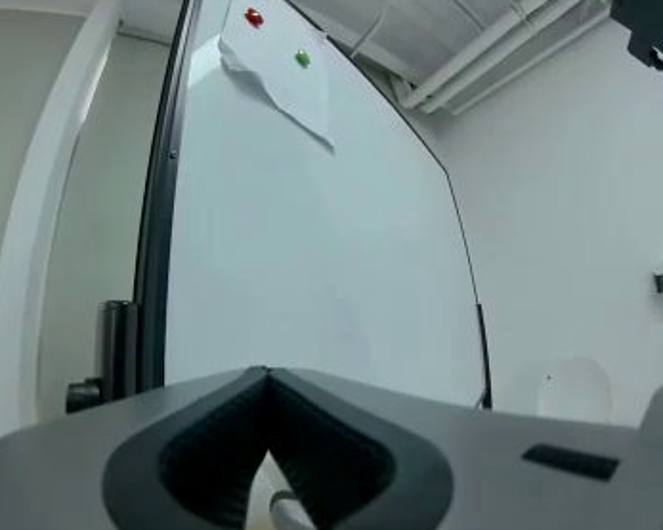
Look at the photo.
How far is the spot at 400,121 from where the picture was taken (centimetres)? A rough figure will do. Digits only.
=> 81
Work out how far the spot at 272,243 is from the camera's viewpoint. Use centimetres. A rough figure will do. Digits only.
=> 27
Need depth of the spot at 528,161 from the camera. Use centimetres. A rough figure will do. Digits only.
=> 171
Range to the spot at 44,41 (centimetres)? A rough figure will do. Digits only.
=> 64
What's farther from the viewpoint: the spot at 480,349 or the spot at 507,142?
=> spot at 507,142
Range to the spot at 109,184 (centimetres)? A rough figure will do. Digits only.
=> 84
